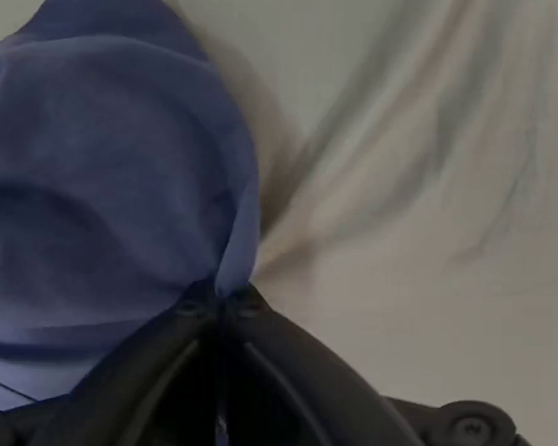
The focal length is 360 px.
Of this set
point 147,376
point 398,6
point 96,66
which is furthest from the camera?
point 398,6

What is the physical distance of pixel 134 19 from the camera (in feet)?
0.326

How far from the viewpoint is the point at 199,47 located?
105 millimetres

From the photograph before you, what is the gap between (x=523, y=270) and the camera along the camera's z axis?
0.117 m

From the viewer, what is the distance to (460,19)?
0.116 metres

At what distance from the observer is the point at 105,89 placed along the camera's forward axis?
0.309 feet

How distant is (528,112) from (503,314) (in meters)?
0.076

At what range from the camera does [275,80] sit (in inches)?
4.25

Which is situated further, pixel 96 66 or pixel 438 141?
pixel 438 141

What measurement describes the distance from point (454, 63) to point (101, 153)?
12.6 cm

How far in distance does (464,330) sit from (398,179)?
0.058 metres

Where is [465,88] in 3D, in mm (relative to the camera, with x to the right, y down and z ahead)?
(69, -44, 116)

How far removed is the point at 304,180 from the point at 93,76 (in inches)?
2.86

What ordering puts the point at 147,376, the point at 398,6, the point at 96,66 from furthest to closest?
the point at 398,6
the point at 96,66
the point at 147,376

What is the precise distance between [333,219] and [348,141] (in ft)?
0.080

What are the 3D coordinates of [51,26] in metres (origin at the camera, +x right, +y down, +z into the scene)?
(-0.080, -0.067, 0.096)

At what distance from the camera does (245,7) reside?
10.8 centimetres

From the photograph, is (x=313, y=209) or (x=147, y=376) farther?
(x=313, y=209)

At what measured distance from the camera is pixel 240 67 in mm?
107

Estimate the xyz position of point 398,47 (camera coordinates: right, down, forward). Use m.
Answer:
(0.044, -0.058, 0.113)

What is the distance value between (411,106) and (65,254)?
123 mm

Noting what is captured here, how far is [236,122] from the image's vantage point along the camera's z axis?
10.3cm
